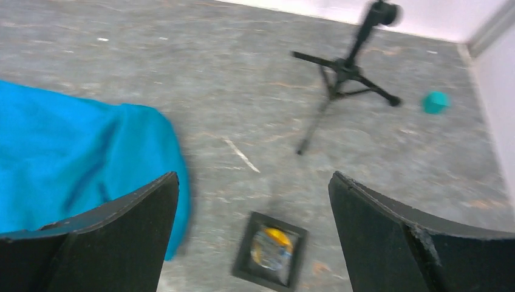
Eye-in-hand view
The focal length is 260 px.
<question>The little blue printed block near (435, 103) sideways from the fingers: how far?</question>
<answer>Right by 10.7 inches</answer>
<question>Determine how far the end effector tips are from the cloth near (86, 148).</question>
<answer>Approx. 9.5 inches</answer>
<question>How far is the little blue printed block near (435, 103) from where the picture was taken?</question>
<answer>Approx. 15.5 inches</answer>
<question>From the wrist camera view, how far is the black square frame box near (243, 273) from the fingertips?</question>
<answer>Approx. 7.1 inches</answer>
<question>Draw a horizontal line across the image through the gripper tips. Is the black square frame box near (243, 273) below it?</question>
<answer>Yes</answer>
